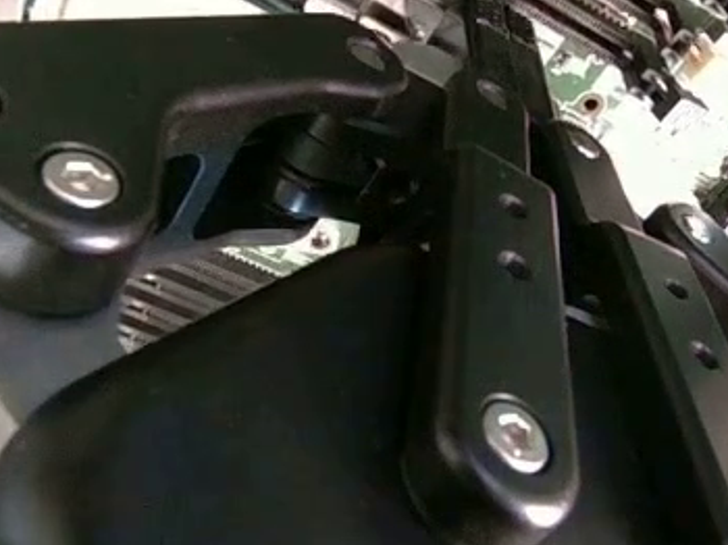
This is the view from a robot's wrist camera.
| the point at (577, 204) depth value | 114 millimetres. |
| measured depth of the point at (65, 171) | 76 millimetres. |
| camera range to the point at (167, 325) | 216 millimetres. |
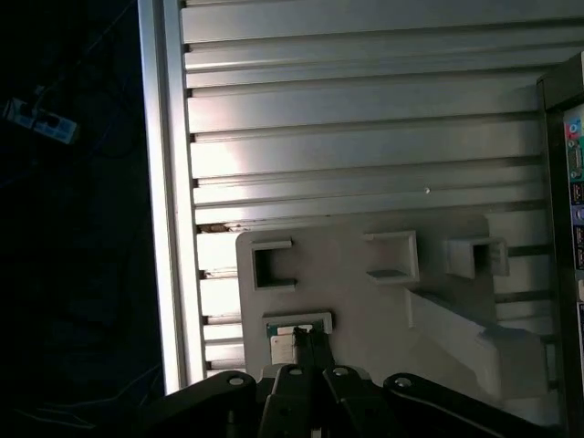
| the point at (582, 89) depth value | 261 millimetres. |
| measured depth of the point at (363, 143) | 314 millimetres. |
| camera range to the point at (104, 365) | 1151 millimetres. |
